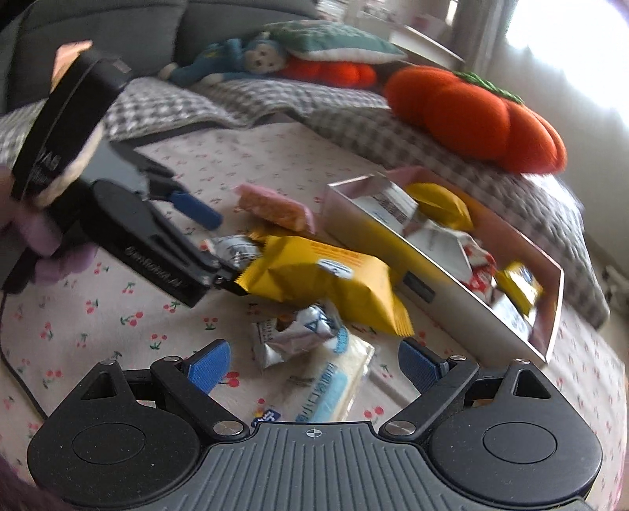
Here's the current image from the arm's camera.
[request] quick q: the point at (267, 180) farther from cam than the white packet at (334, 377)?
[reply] yes
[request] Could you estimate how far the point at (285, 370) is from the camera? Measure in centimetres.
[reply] 17.9 cm
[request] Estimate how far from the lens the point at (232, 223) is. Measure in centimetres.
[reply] 28.5 cm
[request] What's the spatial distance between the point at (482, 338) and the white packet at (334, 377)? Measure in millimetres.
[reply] 131 mm
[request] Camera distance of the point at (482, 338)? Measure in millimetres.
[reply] 203 mm
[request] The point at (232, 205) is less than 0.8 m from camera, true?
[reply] yes
